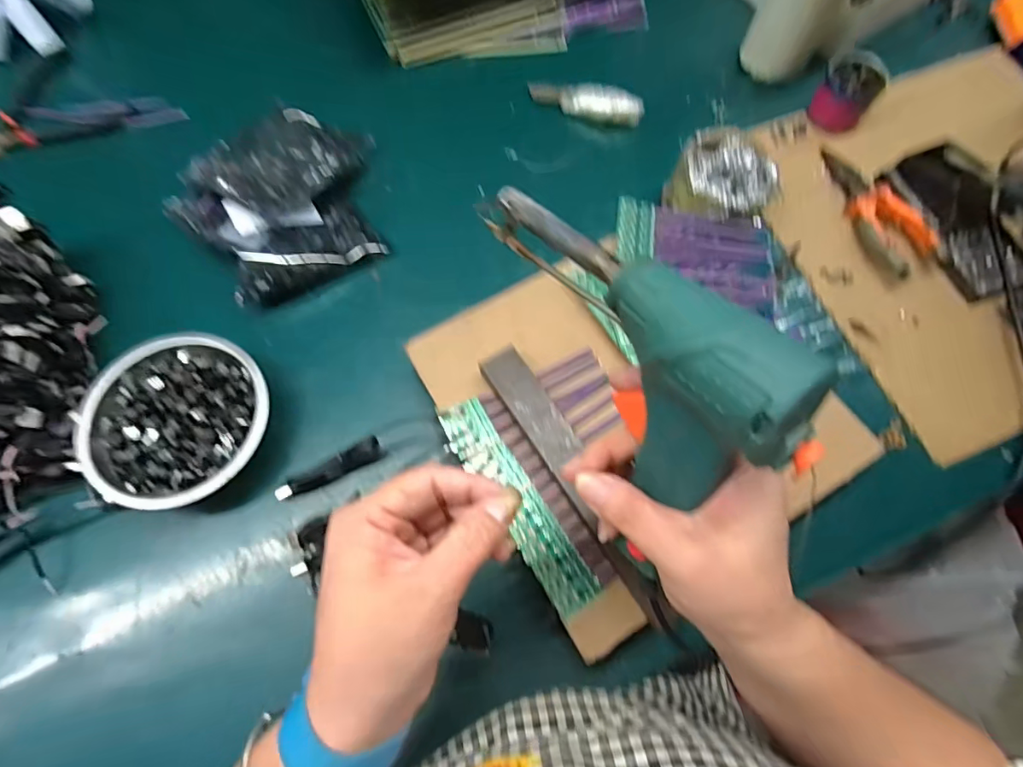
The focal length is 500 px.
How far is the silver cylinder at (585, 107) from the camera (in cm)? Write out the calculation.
Edge pixels: (528, 92), (644, 111)
Real span across the line of sight ≈ 12.1 cm
Span in pixels = √((644 − 528)² + (111 − 92)²) = 118 px
Depth = focal length × real span / span in pixels = 500 × 12.1 / 118 = 51.3 cm
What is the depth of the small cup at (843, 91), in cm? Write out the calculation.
Edge pixels: (874, 53), (816, 127)
Real span across the line of sight ≈ 9.3 cm
Span in pixels = √((874 − 816)² + (127 − 53)²) = 94 px
Depth = focal length × real span / span in pixels = 500 × 9.3 / 94 = 49.5 cm
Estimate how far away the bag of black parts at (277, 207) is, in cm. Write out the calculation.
Edge pixels: (180, 225), (369, 139)
Real span across the line of sight ≈ 18.8 cm
Span in pixels = √((369 − 180)² + (225 − 139)²) = 208 px
Depth = focal length × real span / span in pixels = 500 × 18.8 / 208 = 45.2 cm
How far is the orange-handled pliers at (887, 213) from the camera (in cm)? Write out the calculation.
Edge pixels: (820, 151), (909, 267)
Real span across the line of sight ≈ 13.6 cm
Span in pixels = √((909 − 820)² + (267 − 151)²) = 146 px
Depth = focal length × real span / span in pixels = 500 × 13.6 / 146 = 46.6 cm
